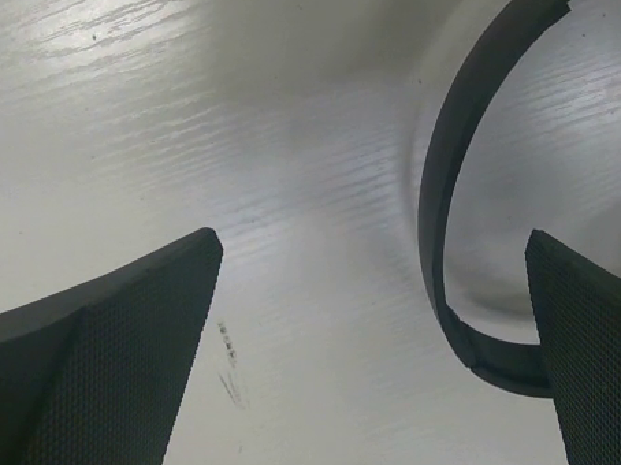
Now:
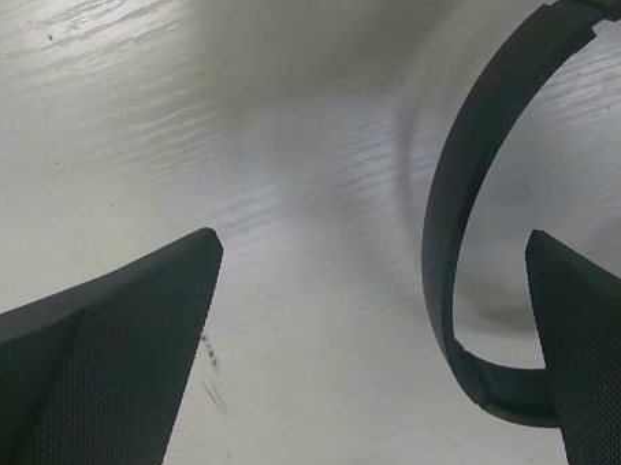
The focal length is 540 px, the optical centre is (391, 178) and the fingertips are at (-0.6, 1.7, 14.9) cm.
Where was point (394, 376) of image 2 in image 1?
[402, 372]
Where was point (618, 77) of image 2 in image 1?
out of view
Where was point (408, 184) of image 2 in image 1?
[412, 182]
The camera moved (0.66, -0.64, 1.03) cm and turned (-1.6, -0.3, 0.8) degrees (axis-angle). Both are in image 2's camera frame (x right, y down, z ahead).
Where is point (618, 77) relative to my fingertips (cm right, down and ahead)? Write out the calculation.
In image 1: out of view, so can't triangulate
Estimated depth ≈ 18.0 cm
Right of the camera = (x - centre x) × depth / focal length = (618 - 391) × 18.0 / 540 = 7.6 cm
Down from the camera = (y - centre y) × depth / focal length = (77 - 178) × 18.0 / 540 = -3.4 cm
From the fingertips = (right, down, depth) - fingertips = (7.6, -3.4, 18.0) - (-0.6, 1.7, 14.9) = (8.2, -5.1, 3.1) cm
Between the fingers? no
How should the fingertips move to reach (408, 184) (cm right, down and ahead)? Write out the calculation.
In image 1: (412, 182)
Lens distortion: small
With the camera's turn undone = (412, 182) rotated by (1.6, 0.3, -0.8) degrees = (415, 167)
Disparity in y = 167 - 184 = -17 px
Pixels from centre = 167 - 178 = -11 px
Depth = (focal length × move down - pixels from centre × move ahead) / disparity = (540 × (-0.64) - (-11) × 1.03) / (-17) = (-345.6 - (-11.33)) / (-17) = -334.27 / (-17) = 19.7 cm
Right of the camera = (x - centre x) × depth / focal length = (408 - 391) × 19.7 / 540 = 0.6 cm
Down from the camera = (y - centre y) × depth / focal length = (184 - 178) × 19.7 / 540 = 0.2 cm
From the fingertips = (right, down, depth) - fingertips = (0.6, 0.2, 19.7) - (-0.6, 1.7, 14.9) = (1.2, -1.5, 4.8) cm
Between the fingers? no
